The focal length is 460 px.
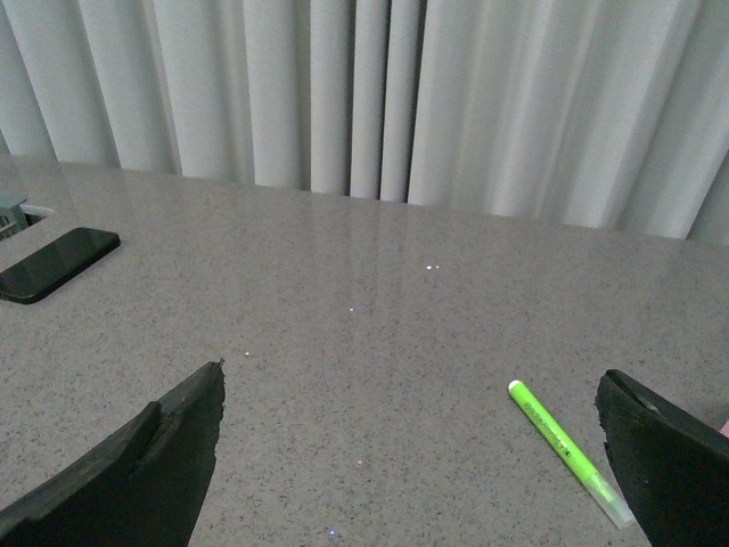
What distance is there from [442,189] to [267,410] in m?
0.481

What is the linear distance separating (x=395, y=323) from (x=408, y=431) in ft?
0.457

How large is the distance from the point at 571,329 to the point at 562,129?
13.12 inches

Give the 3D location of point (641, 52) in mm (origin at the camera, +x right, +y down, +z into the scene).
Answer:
(352, -288, 571)

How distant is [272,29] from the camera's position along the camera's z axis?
25.17 inches

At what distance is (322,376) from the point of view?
0.411 meters

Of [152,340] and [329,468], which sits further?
[152,340]

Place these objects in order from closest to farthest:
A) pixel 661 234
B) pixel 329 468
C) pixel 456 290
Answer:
pixel 329 468, pixel 456 290, pixel 661 234

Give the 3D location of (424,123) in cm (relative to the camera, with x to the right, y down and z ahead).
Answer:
(8.8, -22.9, 66.6)

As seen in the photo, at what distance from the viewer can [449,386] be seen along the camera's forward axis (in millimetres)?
405

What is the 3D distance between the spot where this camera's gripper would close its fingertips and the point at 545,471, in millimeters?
293

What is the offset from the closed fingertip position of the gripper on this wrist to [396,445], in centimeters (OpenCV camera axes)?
(1.7, 10.7, 25.1)

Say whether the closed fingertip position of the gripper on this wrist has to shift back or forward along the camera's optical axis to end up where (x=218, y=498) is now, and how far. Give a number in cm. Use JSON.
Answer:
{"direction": "forward", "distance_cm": 20.9}

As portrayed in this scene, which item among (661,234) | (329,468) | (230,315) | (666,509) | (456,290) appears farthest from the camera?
(661,234)

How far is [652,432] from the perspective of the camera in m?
0.081

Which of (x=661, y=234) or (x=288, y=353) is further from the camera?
(x=661, y=234)

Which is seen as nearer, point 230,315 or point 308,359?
point 308,359

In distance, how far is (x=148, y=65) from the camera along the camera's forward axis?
728mm

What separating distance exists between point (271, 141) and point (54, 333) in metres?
0.425

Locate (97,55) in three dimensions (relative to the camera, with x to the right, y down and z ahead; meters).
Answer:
(-0.418, -0.352, 0.705)

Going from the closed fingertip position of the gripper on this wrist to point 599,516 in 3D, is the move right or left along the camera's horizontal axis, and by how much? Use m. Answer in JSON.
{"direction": "right", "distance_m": 0.152}

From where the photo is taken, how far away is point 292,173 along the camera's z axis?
76.6cm

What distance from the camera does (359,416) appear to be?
37.5 cm

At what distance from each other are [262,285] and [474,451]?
0.300 meters

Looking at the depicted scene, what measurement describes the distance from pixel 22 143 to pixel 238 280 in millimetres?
648

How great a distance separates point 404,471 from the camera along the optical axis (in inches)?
13.09

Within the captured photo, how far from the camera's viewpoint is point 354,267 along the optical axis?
0.571 metres
